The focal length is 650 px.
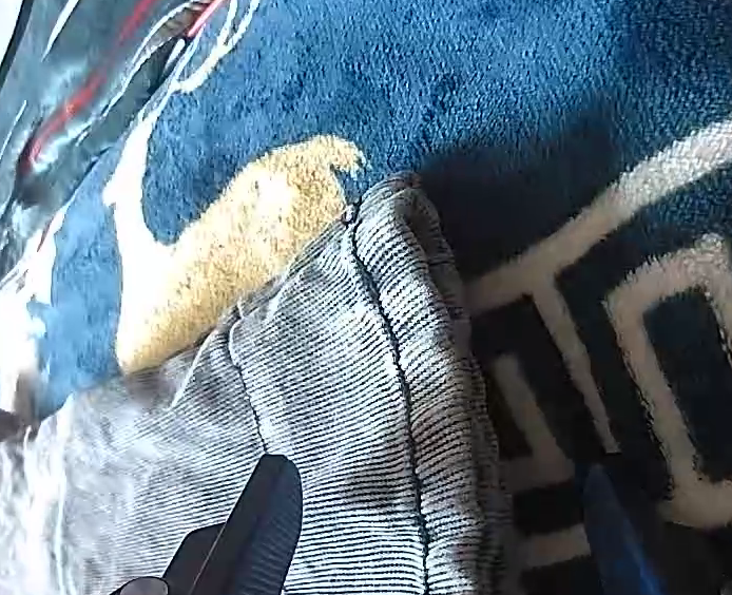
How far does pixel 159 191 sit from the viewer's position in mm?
252

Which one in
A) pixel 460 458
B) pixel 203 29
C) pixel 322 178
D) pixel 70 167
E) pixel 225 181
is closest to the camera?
pixel 460 458

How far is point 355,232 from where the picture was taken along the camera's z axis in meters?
0.13

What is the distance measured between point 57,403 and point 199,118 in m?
0.18

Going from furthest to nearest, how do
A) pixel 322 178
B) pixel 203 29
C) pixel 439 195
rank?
pixel 203 29
pixel 322 178
pixel 439 195

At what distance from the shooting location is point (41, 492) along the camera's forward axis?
0.880 feet

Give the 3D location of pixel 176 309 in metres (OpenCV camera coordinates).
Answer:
(-0.067, 0.004, 0.224)

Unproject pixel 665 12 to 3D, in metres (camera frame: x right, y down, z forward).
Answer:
(0.055, -0.054, 0.104)

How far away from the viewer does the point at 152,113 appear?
287 millimetres

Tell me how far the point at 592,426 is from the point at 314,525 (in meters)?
0.06

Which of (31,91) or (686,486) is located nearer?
(686,486)

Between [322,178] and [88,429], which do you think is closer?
[322,178]

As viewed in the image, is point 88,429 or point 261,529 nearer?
point 261,529

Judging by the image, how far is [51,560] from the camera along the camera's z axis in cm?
24.4

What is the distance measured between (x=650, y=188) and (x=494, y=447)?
0.05 meters

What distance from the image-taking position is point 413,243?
12.3 centimetres

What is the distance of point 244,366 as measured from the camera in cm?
15.2

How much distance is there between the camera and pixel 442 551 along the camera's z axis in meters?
0.10

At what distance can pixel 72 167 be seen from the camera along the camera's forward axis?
364 millimetres

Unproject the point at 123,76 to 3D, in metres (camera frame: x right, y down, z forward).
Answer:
(-0.127, -0.113, 0.307)

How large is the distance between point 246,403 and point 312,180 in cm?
6.4

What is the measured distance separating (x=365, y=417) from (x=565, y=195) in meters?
0.06

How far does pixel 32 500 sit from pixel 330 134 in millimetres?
241
